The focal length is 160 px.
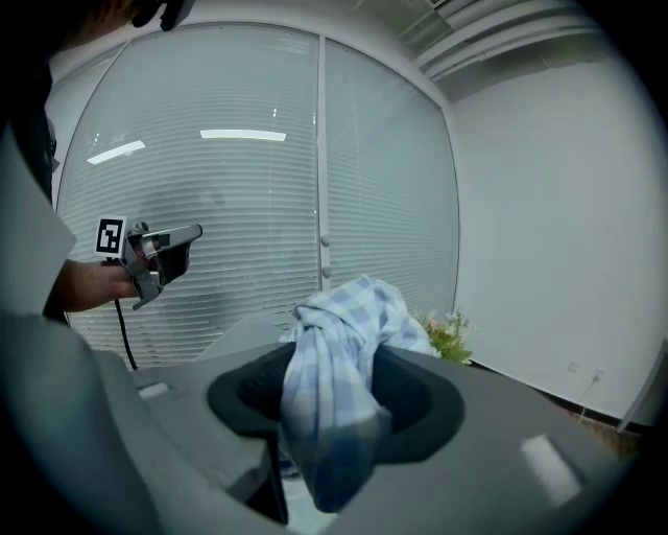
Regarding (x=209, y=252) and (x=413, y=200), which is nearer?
(x=209, y=252)

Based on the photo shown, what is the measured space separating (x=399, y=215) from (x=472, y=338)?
4.254ft

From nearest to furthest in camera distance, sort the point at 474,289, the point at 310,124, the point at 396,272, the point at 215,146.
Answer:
the point at 215,146, the point at 310,124, the point at 396,272, the point at 474,289

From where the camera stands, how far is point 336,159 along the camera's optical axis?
52.9 cm

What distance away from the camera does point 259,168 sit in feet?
1.40

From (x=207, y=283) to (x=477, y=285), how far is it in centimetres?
170.5

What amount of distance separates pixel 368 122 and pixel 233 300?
3.020ft

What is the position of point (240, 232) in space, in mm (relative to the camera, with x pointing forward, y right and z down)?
(432, -279, -99)

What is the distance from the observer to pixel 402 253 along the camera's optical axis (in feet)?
2.46

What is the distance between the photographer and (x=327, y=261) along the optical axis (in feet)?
1.81

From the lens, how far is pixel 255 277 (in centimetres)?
46.6

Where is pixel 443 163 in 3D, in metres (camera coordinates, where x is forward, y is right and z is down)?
(0.899, 0.812, -0.750)

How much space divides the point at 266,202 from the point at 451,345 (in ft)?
1.98

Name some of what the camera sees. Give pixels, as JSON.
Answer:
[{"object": "cloth", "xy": [340, 334]}]

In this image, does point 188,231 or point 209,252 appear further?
point 209,252

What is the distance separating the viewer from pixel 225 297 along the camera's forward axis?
0.43m

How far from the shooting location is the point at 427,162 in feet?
2.62

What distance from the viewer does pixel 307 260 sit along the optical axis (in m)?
0.53
